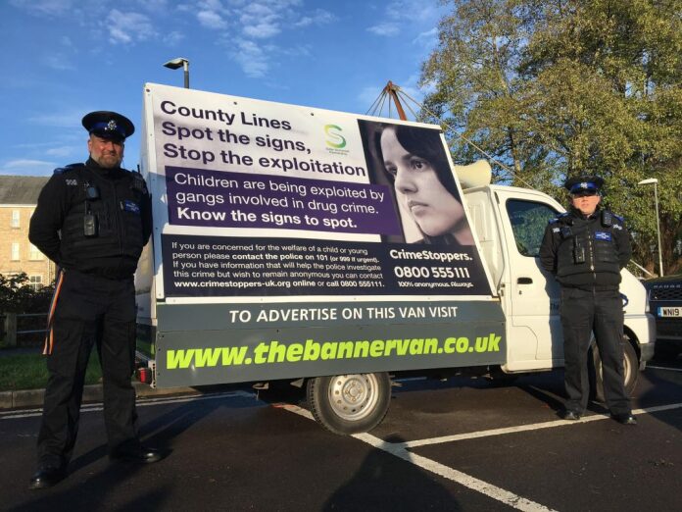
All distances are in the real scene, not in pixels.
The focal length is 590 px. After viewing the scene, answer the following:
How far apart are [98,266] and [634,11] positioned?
65.0 ft

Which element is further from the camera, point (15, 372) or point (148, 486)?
point (15, 372)

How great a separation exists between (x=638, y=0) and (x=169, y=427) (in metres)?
19.4

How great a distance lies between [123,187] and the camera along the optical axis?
3.91 meters

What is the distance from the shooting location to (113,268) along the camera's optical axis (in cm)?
381

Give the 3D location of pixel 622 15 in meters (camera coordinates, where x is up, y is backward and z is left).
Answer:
(7.76, -19.06, -9.09)

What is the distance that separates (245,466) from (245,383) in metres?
0.57

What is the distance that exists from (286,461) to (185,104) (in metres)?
2.73

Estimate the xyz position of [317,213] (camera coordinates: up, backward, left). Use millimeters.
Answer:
(331, -4590, 179)

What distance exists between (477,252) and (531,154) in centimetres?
1510

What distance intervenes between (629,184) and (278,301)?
1670 centimetres

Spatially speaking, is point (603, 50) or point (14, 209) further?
point (14, 209)

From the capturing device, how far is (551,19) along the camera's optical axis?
19344 mm

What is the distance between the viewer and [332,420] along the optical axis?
4559 millimetres

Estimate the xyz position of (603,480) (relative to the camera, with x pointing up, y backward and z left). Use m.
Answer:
(-1.38, -3.64, -1.61)

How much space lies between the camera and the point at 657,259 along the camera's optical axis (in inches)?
915

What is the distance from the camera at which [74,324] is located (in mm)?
3701

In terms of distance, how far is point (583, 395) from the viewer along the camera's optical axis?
523 cm

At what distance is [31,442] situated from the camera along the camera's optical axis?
469 centimetres

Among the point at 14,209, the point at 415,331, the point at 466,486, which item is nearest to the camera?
the point at 466,486

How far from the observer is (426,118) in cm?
2009

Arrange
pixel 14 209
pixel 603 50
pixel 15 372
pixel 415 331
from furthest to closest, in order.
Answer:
pixel 14 209 → pixel 603 50 → pixel 15 372 → pixel 415 331

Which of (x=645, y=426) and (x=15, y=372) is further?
(x=15, y=372)
